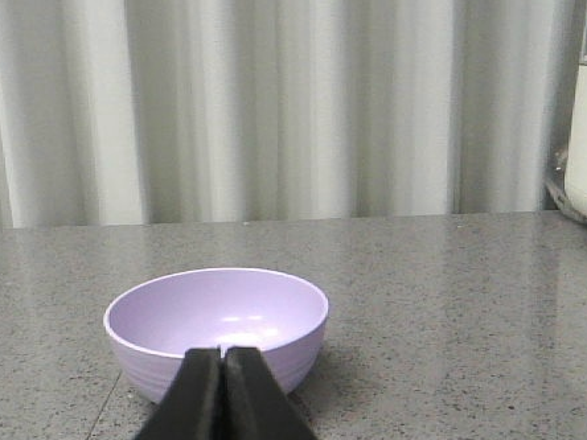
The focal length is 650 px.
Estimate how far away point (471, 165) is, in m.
0.790
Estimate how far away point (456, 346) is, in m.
0.444
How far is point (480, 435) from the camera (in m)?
0.347
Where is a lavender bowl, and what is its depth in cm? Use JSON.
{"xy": [222, 308], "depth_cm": 44.4}
